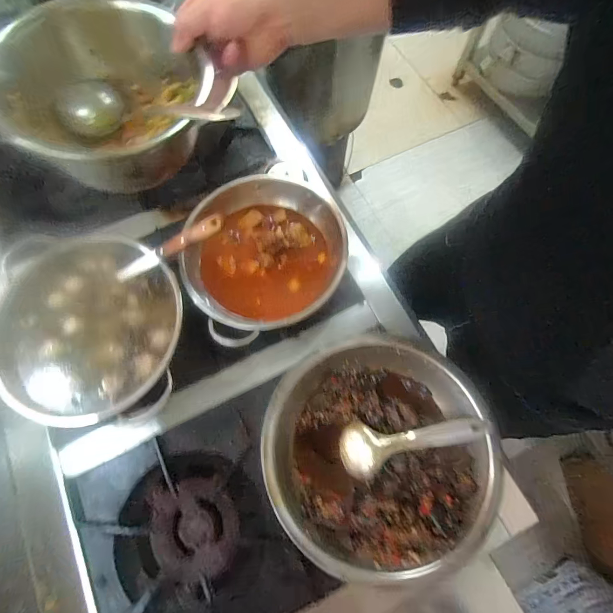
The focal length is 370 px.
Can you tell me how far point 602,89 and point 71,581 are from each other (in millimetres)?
956

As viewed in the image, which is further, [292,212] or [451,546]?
[292,212]

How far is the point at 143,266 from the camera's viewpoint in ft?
1.92

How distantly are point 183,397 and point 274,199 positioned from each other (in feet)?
1.24

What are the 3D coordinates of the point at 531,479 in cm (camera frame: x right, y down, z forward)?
(76.4, 58.8, 131.8)

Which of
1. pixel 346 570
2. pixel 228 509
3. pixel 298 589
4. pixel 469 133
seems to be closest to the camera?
pixel 346 570

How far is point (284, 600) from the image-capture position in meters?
0.50

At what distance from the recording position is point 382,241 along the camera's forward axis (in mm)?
1546

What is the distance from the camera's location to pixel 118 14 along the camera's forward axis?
0.41 meters

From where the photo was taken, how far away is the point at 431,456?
53.3cm

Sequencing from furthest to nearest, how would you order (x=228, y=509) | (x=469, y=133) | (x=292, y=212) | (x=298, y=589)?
(x=469, y=133), (x=292, y=212), (x=228, y=509), (x=298, y=589)

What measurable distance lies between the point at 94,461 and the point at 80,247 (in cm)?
35.6

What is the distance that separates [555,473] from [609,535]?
0.799 feet

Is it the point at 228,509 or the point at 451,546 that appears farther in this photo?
the point at 228,509

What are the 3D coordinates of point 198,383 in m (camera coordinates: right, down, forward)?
(-0.176, 0.125, 0.600)

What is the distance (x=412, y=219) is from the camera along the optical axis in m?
1.60

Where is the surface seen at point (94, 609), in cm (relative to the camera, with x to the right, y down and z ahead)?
(-29.6, 42.2, 51.2)

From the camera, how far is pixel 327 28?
1.282 ft

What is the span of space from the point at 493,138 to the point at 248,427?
5.572 feet

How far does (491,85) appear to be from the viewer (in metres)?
1.68

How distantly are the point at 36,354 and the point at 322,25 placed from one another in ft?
1.93

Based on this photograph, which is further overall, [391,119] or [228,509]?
[391,119]

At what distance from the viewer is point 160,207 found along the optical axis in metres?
0.70
